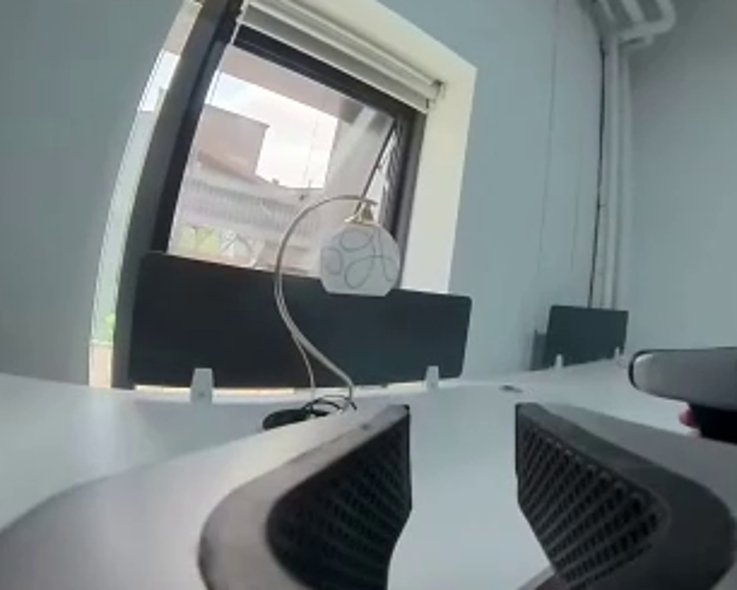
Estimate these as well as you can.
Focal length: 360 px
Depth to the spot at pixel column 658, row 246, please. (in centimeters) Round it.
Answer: 157
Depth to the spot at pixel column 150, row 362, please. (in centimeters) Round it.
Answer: 63
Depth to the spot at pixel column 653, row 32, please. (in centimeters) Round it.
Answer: 136
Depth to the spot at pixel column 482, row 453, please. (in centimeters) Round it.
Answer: 55
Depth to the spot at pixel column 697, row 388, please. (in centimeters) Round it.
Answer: 13
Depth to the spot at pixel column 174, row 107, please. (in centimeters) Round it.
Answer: 83
